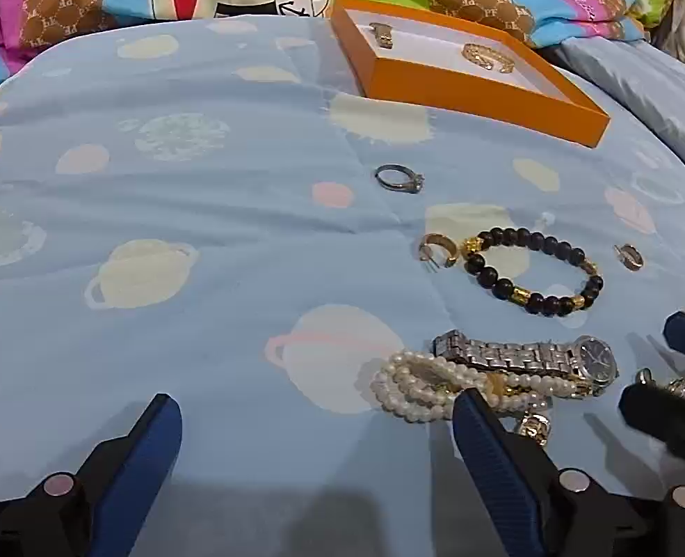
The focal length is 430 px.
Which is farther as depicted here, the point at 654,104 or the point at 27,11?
the point at 654,104

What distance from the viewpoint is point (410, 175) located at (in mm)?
216

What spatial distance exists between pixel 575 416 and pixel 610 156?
0.260 metres

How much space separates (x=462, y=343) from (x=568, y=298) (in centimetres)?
6.5

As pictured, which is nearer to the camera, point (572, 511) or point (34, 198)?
point (572, 511)

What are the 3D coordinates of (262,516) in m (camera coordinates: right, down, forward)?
(-0.021, 0.065, 0.102)

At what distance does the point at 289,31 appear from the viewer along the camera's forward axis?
34.1 cm

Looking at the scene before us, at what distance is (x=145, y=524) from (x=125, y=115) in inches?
8.45

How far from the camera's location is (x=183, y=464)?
0.351ft

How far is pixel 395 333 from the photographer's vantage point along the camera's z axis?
0.493ft

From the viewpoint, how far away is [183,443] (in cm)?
11.1

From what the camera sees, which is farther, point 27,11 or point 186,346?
point 27,11

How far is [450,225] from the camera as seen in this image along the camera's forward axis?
194 millimetres

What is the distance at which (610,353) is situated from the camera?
157 millimetres

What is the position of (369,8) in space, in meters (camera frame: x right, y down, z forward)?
(0.033, -0.280, 0.382)

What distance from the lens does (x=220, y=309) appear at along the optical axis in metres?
0.144

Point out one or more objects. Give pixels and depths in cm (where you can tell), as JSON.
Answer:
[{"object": "silver ring", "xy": [399, 177]}, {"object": "black bead bracelet", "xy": [530, 273]}, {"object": "blue planet-print bedspread", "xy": [175, 260], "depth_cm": 15.4}, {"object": "pearl bracelet", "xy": [418, 392]}, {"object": "orange tray", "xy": [481, 96], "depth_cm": 26.3}]

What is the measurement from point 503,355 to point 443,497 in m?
0.056
